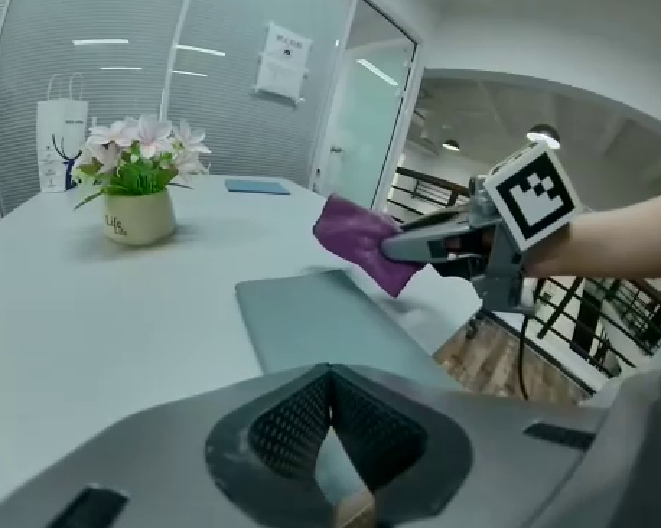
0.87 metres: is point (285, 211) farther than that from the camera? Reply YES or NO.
NO
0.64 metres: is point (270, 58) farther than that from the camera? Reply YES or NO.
YES
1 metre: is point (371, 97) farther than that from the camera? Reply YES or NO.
YES
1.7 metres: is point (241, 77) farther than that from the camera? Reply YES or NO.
NO
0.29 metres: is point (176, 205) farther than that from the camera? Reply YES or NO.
YES
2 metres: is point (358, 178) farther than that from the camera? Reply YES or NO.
YES
